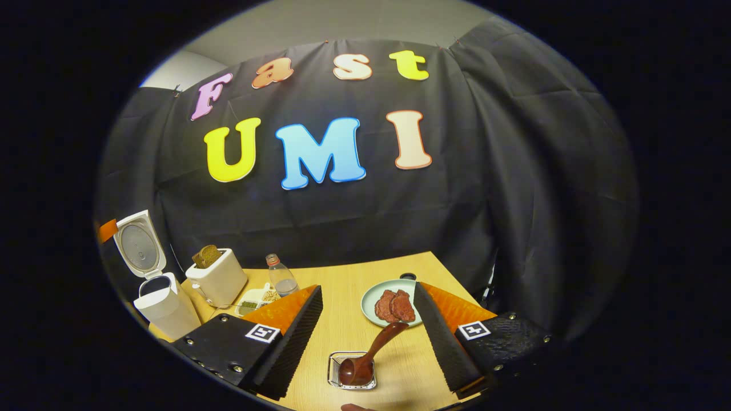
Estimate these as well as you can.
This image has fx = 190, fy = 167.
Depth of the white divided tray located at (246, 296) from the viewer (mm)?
~464 mm.

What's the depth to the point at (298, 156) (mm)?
~670 mm.

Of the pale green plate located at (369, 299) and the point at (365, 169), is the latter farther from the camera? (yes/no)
Yes.

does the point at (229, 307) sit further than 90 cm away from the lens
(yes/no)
No.

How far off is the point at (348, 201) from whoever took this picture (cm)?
~71.8 cm.

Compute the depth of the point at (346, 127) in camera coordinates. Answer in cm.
~67.4 cm.

